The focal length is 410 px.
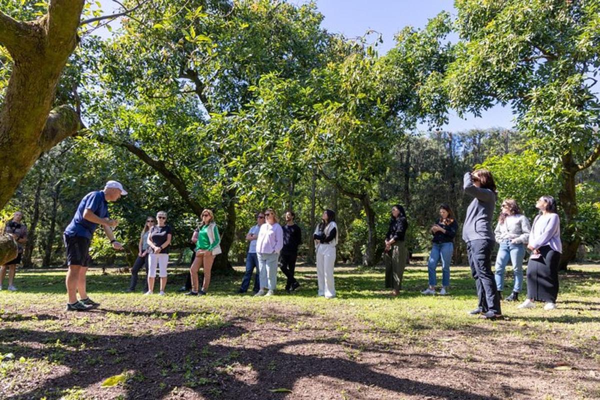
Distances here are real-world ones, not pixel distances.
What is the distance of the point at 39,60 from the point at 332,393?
127 inches

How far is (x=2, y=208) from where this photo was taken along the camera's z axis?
309 centimetres

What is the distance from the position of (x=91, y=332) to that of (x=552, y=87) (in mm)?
11176

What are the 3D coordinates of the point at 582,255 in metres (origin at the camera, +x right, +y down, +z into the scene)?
(19.05, 3.76, 27.95)

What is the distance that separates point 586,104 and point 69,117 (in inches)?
443

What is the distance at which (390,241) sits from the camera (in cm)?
850

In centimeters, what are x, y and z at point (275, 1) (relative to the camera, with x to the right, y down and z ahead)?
(-76, -627, 1308)

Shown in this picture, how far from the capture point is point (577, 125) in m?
9.55

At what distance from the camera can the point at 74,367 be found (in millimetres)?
3656

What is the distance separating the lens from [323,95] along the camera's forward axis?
9812 mm

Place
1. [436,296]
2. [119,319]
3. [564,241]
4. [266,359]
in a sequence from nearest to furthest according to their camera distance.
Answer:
[266,359]
[119,319]
[436,296]
[564,241]

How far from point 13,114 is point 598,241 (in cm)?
1827

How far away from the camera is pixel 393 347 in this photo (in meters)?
4.25

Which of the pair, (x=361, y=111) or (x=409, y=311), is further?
(x=361, y=111)

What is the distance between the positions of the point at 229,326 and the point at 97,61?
8680 millimetres

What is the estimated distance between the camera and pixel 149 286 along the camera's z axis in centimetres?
827

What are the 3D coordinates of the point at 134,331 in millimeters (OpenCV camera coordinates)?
(-1932, 1536, 4836)

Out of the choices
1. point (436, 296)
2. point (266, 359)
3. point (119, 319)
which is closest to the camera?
point (266, 359)

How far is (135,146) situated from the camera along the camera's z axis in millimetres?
12148

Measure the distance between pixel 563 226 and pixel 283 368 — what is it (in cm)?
1385

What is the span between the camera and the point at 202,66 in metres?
10.9

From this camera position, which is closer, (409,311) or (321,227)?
(409,311)
